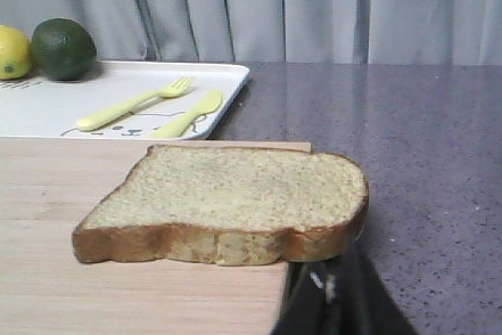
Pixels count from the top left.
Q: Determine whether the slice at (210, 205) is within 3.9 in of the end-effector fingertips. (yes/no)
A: no
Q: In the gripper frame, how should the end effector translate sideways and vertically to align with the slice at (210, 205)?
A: left: 2.7 in; down: 2.4 in
